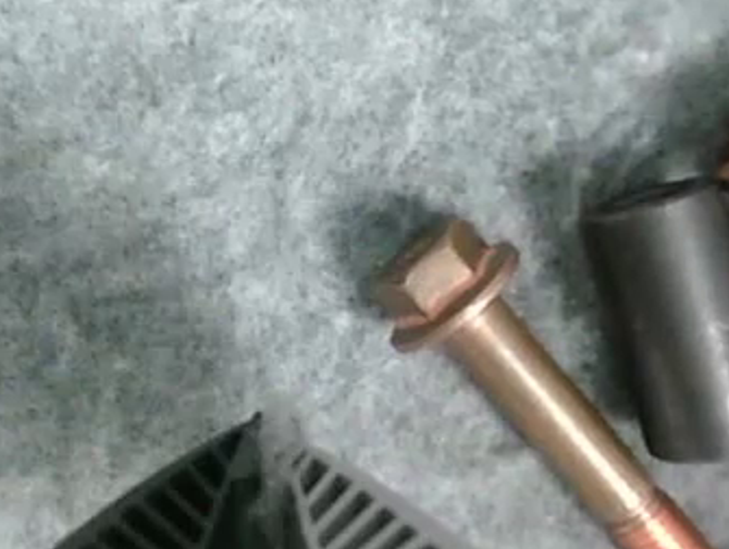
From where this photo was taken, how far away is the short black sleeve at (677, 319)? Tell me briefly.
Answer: The camera is separated from the short black sleeve at (677, 319) by 5.0 inches.
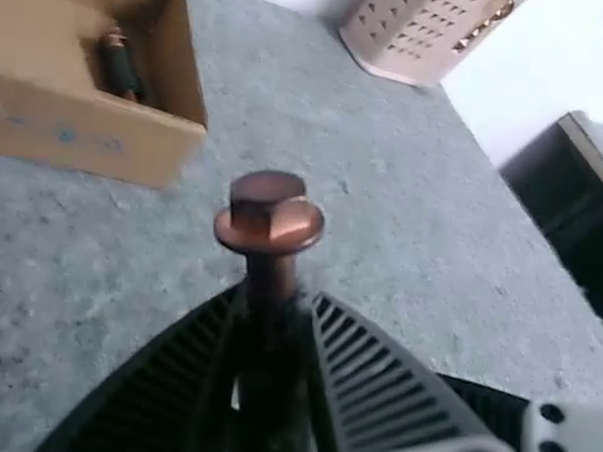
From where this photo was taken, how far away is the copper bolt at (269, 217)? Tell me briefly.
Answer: The camera is separated from the copper bolt at (269, 217) by 4.0 inches.
